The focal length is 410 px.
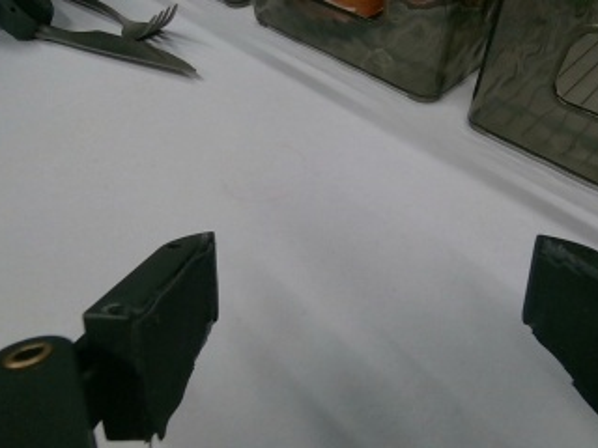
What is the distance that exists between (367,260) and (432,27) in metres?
0.12

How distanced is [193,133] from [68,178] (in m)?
0.06

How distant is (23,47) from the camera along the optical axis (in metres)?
0.28

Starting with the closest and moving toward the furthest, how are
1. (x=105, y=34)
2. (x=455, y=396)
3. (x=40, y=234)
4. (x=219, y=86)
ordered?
(x=455, y=396) → (x=40, y=234) → (x=219, y=86) → (x=105, y=34)

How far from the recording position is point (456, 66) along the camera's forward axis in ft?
0.68

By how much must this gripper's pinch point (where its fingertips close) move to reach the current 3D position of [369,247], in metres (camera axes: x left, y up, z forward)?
(-0.009, -0.002, 0.042)

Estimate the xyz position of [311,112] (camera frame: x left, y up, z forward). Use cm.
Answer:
(-0.7, 5.8, 21.1)

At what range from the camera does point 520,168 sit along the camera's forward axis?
17.2 cm

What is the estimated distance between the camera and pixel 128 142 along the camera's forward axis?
20.6 centimetres

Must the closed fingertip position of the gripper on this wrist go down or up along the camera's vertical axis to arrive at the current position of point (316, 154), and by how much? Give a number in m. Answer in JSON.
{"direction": "up", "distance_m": 0.039}

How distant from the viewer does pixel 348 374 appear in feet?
0.41

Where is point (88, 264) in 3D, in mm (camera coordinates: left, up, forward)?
(79, -15, 160)

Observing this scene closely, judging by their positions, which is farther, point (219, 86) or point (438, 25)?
point (219, 86)

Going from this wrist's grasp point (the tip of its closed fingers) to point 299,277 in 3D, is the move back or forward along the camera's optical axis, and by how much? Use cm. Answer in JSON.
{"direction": "forward", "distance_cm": 3.6}

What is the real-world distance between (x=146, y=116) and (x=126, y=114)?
0.01 metres

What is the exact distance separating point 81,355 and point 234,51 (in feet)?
0.77

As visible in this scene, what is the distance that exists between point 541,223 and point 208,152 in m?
0.15

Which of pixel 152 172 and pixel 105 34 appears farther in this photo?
pixel 105 34

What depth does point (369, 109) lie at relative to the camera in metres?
0.21

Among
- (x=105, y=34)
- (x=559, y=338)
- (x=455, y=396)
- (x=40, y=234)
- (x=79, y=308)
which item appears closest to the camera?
(x=559, y=338)

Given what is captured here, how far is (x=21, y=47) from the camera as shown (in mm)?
281

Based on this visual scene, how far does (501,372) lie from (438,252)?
46mm

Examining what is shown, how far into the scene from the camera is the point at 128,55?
10.08 inches

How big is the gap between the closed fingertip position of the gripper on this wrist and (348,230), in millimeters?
48

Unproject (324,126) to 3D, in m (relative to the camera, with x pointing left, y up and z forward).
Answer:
(-0.013, 0.049, 0.203)

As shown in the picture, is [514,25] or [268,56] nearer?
[514,25]

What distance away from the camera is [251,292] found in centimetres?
14.5
